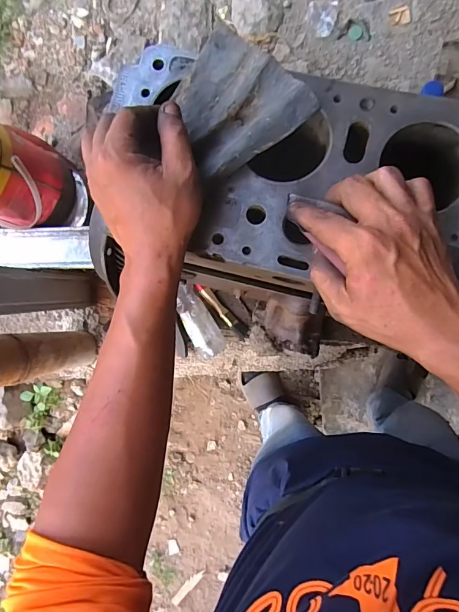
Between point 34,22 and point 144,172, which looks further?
point 34,22

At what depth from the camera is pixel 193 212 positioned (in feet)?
1.039

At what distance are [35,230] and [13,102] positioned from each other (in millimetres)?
451

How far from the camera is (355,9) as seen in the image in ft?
2.762

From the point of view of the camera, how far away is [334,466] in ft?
1.478

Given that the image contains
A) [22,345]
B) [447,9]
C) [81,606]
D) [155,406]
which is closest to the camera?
[81,606]

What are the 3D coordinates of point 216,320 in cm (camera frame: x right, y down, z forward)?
(-2.9, 3.3, 87.0)

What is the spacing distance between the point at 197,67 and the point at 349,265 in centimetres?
22.4

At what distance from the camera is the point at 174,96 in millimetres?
357

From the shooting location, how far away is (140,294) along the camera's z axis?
30.8cm

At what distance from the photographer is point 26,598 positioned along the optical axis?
238mm

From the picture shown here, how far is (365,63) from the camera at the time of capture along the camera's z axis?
0.846 meters

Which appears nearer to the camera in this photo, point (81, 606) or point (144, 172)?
point (81, 606)

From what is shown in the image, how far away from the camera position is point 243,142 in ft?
1.074

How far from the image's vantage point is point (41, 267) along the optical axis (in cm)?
75.4

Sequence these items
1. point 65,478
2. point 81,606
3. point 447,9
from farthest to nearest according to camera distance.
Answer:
1. point 447,9
2. point 65,478
3. point 81,606

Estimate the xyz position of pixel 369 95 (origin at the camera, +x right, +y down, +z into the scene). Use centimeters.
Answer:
(12.2, -18.3, 34.6)

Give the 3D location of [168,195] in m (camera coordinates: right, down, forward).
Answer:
(-0.046, -0.084, 0.300)

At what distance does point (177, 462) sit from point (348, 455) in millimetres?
1031

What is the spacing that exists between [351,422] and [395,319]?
1.130 metres

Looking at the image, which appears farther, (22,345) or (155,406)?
(22,345)

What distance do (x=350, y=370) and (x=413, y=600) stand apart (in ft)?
3.552

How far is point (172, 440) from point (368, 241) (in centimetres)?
124.9
